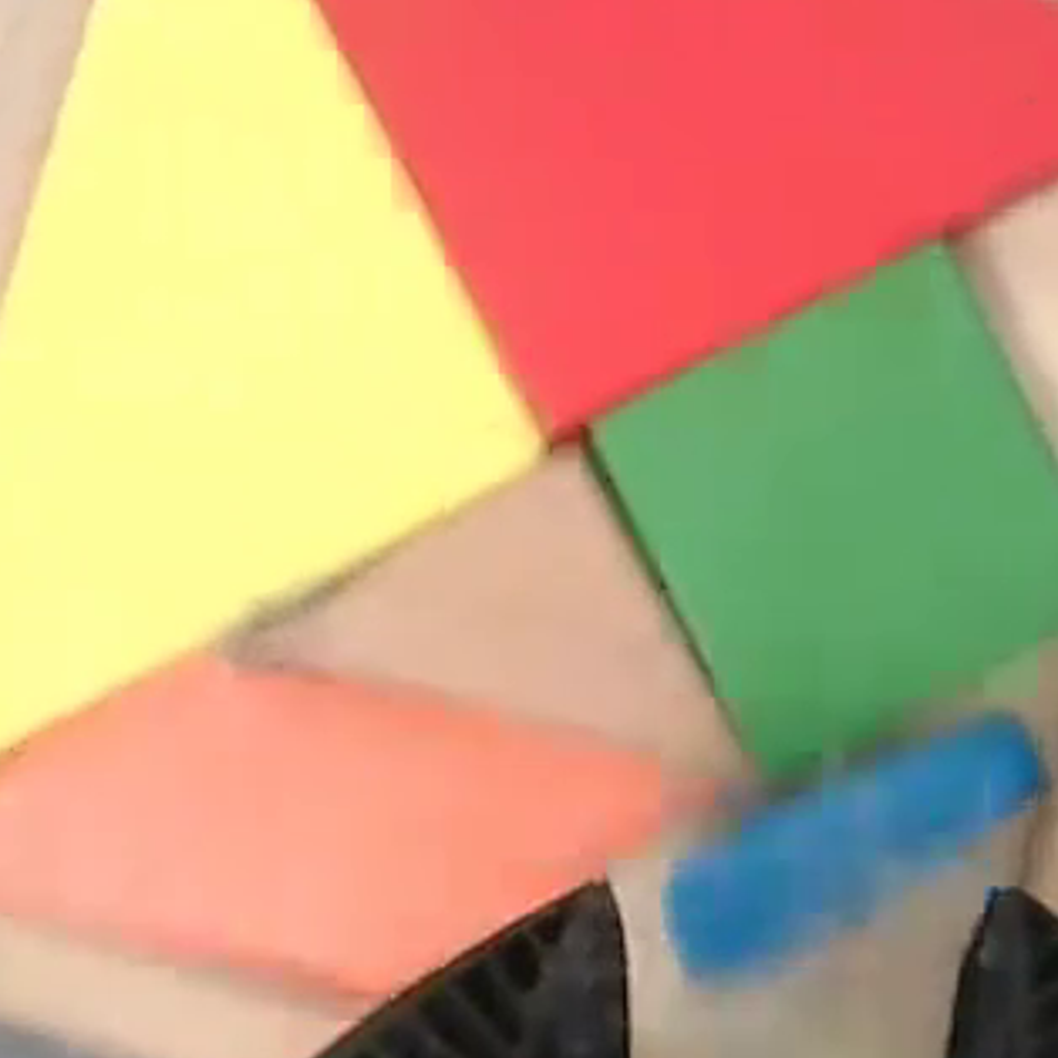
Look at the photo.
### If the robot grabbed the red triangle at column 682, row 109 when it meant to grab the yellow triangle at column 193, row 395, did it err to the right or left?
Right.

### Suppose an object were set at the exact midpoint of the red triangle at column 682, row 109 and the green square at column 850, row 496. Would it show up left of the red triangle at column 682, row 109 in the image?
No.

### Between the green square at column 850, row 496 and the yellow triangle at column 193, row 395, which would max() with key set to pixel x return, the yellow triangle at column 193, row 395 or the green square at column 850, row 496?
The green square.

